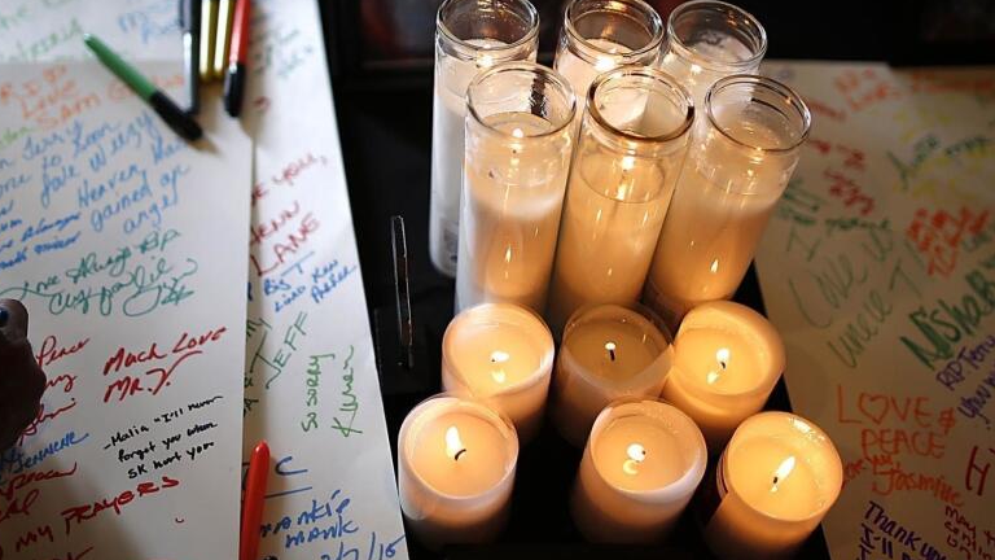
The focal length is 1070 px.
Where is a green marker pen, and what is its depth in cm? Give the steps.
Position in the image: (144, 90)
Endpoints: (84, 35), (197, 138)
Apparent span = sqrt((197 - 84)^2 + (138 - 35)^2) = 153 px
Physical span ≈ 11.0 cm
Depth = focal length * physical span / apparent span = 1070 * 11.0 / 153 = 76.9 cm
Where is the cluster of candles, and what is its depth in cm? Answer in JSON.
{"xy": [610, 278], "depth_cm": 62.6}
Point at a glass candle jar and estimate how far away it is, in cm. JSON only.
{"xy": [455, 68], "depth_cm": 62.0}
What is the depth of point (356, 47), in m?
0.810
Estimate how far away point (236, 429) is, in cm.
61.3
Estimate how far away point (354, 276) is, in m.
0.699
